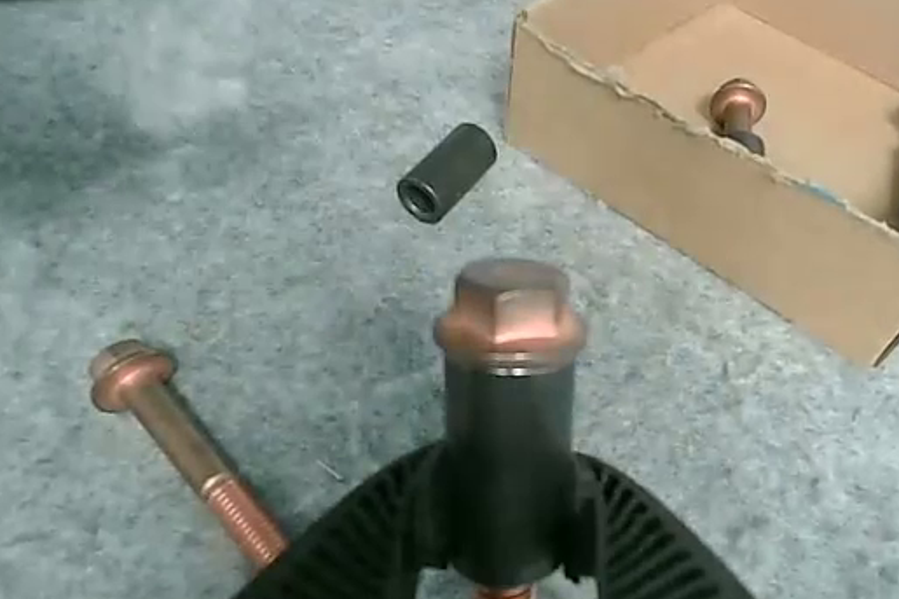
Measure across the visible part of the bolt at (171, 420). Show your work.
Real size ≈ 6.2 cm
Opposite edges: (102, 351), (275, 522)
Size in the image = √((275 - 102)² + (522 - 351)²) = 243 px
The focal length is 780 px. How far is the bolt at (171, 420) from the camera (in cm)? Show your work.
Depth = focal length · real size / size in the image = 780 · 6.2 / 243 = 19.9 cm
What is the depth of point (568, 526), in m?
0.12
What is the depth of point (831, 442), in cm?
22.3
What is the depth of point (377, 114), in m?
0.28
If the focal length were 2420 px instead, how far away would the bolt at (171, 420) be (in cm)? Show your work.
Depth = focal length · real size / size in the image = 2420 · 6.2 / 243 = 61.7 cm
